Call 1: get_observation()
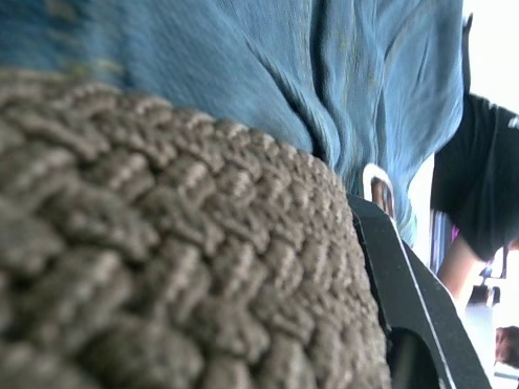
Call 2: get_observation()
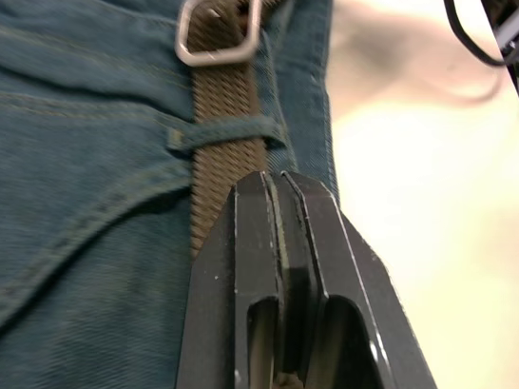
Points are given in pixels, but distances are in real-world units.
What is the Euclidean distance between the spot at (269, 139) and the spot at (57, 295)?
Straight line: 90 mm.
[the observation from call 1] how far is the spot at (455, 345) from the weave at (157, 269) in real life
Looks like 44 mm.
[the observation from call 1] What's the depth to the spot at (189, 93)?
About 83 mm.
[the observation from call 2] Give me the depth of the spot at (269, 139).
I'd say 147 mm.
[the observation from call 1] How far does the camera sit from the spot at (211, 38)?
Depth: 88 mm.
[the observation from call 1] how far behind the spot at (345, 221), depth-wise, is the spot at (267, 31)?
I'd say 50 mm.
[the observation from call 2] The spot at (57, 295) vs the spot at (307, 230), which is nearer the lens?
The spot at (307, 230), by the look of it.
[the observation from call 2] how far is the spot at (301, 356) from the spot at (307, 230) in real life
Roughly 22 mm in a straight line.
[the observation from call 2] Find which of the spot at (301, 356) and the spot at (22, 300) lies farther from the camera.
The spot at (22, 300), by depth.
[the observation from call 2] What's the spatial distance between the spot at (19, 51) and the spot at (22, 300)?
Around 117 mm, point to point.
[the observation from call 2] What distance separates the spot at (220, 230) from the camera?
Roughly 68 mm from the viewpoint.
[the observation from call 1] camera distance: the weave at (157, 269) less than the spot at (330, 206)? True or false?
true
